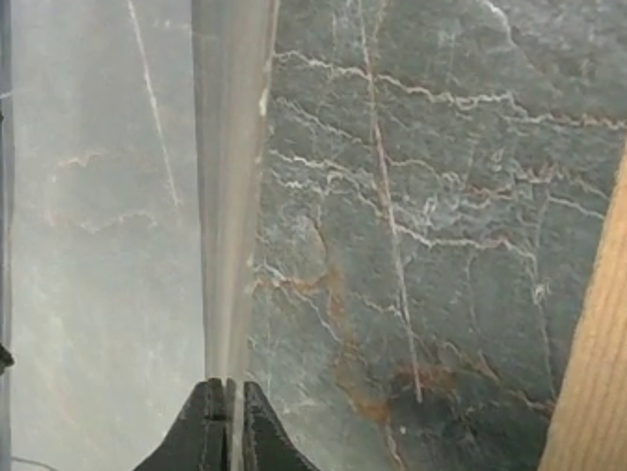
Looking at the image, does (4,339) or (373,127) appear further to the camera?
(4,339)

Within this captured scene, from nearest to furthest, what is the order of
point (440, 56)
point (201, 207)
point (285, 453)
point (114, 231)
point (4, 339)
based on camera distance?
1. point (285, 453)
2. point (440, 56)
3. point (201, 207)
4. point (114, 231)
5. point (4, 339)

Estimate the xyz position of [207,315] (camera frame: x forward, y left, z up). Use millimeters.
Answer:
(195, 26, -20)

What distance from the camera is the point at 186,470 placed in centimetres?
9.5

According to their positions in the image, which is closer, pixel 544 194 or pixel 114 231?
pixel 544 194

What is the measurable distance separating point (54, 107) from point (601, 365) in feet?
0.776

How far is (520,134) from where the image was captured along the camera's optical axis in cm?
11.6

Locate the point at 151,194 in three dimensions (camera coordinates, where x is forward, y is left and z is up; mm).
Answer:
(217, 44, 11)

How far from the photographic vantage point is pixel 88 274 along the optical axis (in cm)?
26.0

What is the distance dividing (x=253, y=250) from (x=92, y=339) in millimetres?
111

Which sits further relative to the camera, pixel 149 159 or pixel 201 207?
pixel 149 159

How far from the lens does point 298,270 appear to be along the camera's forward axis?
161mm

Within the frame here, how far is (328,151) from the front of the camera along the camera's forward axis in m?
0.151

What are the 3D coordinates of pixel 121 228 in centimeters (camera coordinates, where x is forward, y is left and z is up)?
(23.6, 5.7, 0.2)

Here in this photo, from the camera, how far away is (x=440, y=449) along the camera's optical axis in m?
0.130

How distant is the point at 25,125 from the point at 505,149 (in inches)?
9.51

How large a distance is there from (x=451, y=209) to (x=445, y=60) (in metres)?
0.022

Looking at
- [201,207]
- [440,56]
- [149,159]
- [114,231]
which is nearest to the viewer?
[440,56]

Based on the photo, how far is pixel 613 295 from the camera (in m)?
0.083

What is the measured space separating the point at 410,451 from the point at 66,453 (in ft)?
0.643

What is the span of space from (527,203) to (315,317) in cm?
5.5

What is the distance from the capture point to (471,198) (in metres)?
0.123

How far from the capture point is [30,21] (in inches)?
11.70
